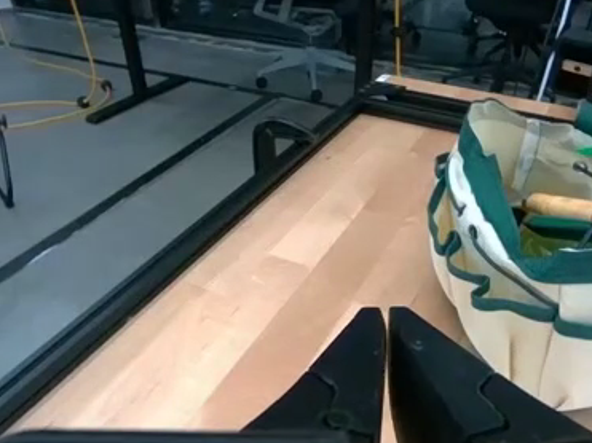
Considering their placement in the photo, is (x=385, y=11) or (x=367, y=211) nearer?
(x=367, y=211)

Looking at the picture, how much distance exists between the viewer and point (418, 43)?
356.1 cm

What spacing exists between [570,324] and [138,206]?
2028 mm

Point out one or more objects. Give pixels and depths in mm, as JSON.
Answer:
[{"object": "wooden handle", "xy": [584, 209], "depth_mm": 299}]

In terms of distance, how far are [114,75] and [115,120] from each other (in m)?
0.650

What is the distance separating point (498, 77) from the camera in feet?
10.373

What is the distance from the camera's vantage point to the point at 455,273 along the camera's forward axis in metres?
0.319

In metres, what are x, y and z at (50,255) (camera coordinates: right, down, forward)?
(-0.866, 0.123, 1.886)

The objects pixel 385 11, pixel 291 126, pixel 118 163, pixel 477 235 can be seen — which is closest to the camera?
pixel 477 235

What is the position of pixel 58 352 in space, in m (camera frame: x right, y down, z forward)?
(-0.164, 0.091, 0.366)

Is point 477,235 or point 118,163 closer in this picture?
point 477,235

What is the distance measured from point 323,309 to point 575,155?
221 millimetres

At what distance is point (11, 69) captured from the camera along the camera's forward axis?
348.7 centimetres

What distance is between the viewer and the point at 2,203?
217.5 cm

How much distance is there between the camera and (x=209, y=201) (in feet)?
7.072

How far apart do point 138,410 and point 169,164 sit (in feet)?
7.052

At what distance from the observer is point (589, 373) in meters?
0.278

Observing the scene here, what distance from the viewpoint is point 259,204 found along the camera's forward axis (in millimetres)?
549
